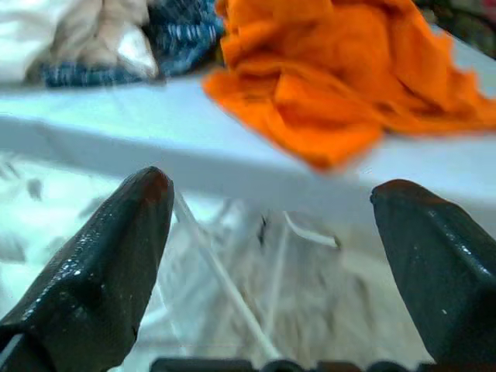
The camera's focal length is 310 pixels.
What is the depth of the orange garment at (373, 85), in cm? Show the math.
Real size ≈ 21.9 cm
Edges: (203, 85), (477, 85)
Apparent size = 477 − 203 = 274 px
Depth = focal length × real size / apparent size = 310 × 21.9 / 274 = 24.8 cm
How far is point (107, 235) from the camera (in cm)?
6.2
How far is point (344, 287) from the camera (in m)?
0.953
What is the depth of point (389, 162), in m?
0.195
